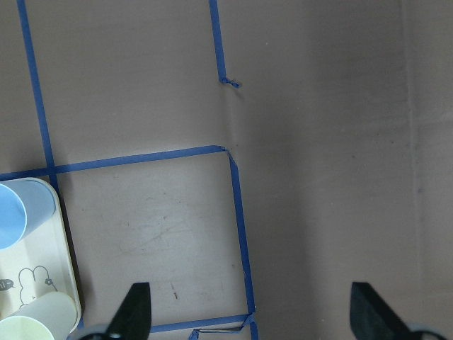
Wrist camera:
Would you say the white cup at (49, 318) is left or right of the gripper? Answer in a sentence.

To line up with the white cup at (49, 318), the gripper must shift left.

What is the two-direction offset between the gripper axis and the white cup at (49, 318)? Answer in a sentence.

The in-plane displacement from the gripper axis to the white cup at (49, 318) amounts to 0.225m to the left and 0.141m down.

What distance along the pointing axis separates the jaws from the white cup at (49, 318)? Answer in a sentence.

The gripper's remaining advance to be level with the white cup at (49, 318) is 0.210m.

